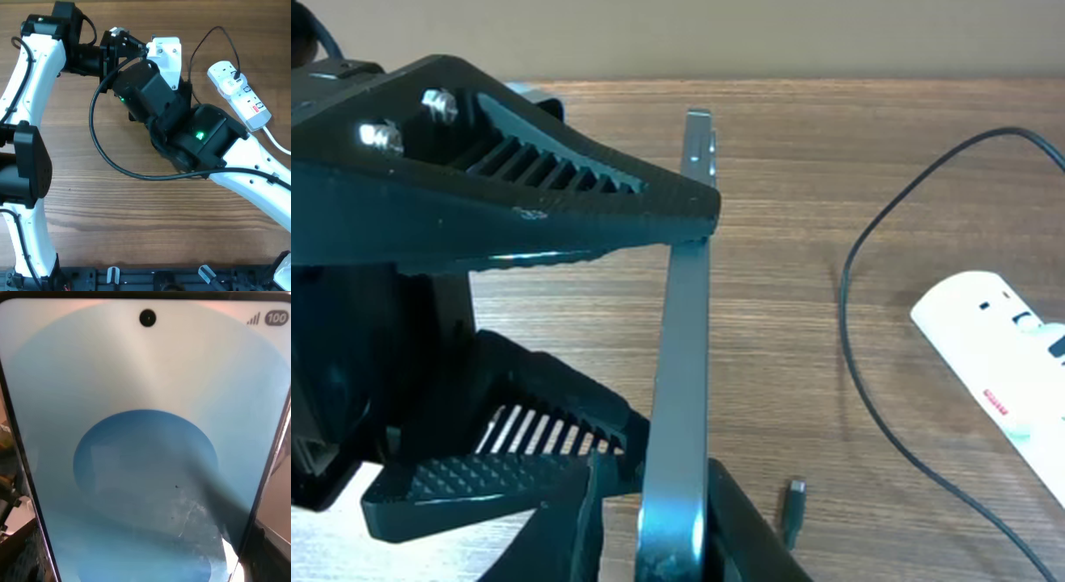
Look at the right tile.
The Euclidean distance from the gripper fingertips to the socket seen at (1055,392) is 32.9 centimetres.
